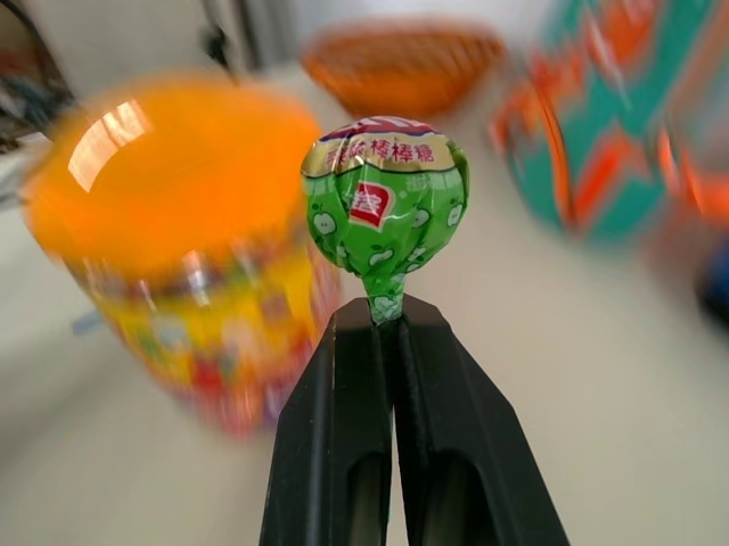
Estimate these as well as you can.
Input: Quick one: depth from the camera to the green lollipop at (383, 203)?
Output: I'd estimate 74 millimetres.
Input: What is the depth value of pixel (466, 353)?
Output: Somewhere near 74 millimetres.
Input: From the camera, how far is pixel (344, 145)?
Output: Estimated at 80 millimetres.
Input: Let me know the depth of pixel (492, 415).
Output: Looks like 64 millimetres.
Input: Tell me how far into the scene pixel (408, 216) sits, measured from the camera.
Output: About 75 millimetres.
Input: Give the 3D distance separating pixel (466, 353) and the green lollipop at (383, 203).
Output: I'd say 28 millimetres.
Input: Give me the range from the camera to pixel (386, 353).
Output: About 82 millimetres.
